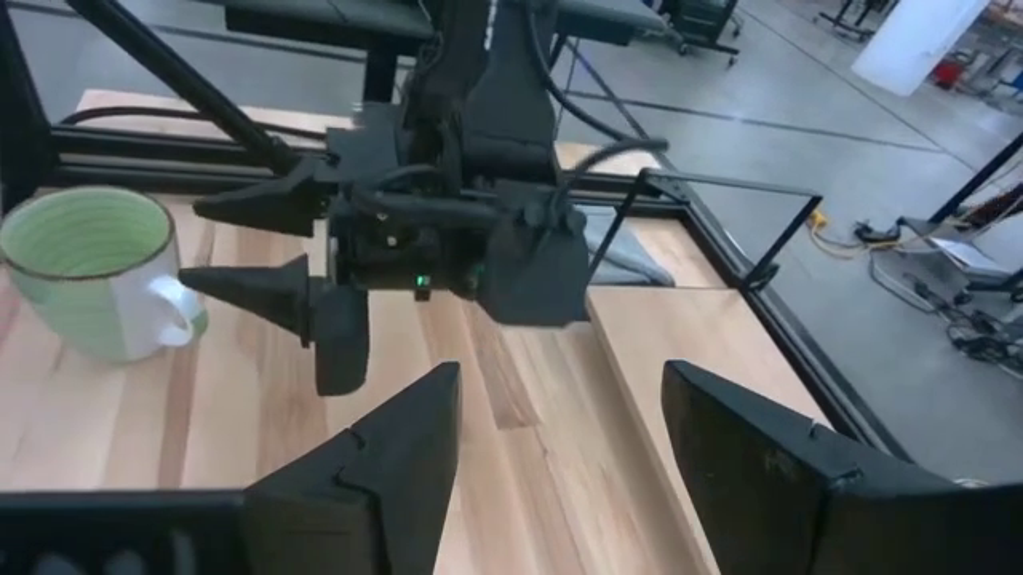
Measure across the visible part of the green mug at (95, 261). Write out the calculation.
Real span ≈ 12.1 cm
Edges: (70, 189), (131, 360)
Span in the image = √((131 - 70)² + (360 - 189)²) = 182 px
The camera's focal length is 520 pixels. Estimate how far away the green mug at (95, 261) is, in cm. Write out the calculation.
Distance = focal length · real span / span in the image = 520 · 12.1 / 182 = 34.6 cm
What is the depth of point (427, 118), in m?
0.291
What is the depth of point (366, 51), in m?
0.820
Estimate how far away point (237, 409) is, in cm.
37.3
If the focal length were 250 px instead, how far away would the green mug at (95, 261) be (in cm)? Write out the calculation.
Distance = focal length · real span / span in the image = 250 · 12.1 / 182 = 16.6 cm
